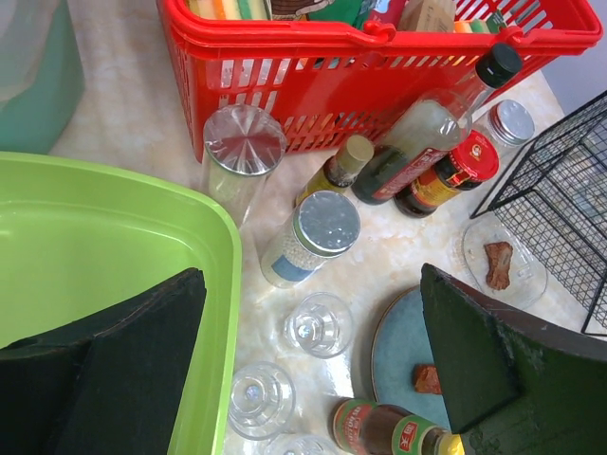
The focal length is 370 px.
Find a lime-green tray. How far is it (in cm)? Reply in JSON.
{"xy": [93, 234], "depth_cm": 38.4}
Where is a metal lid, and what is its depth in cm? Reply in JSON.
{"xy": [325, 220], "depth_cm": 31.1}
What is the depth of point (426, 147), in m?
0.380
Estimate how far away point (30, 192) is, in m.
0.348
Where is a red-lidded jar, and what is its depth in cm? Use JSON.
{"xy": [472, 163], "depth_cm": 41.1}
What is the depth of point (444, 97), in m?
0.357
